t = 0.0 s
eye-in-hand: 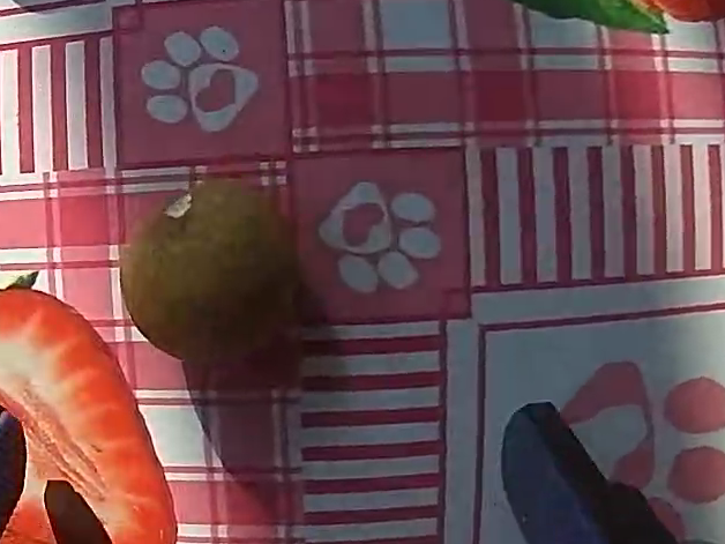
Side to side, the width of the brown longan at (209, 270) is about 1.0 in.
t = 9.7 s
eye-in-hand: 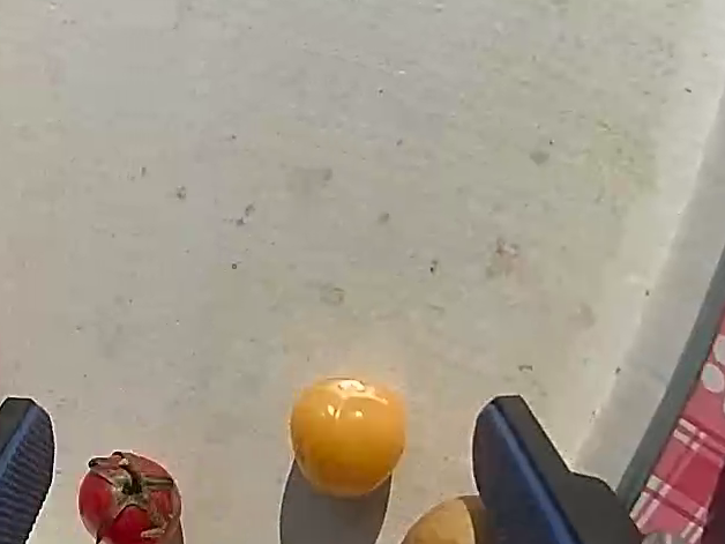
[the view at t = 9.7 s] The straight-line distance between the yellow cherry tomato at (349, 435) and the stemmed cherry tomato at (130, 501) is 1.8 in.
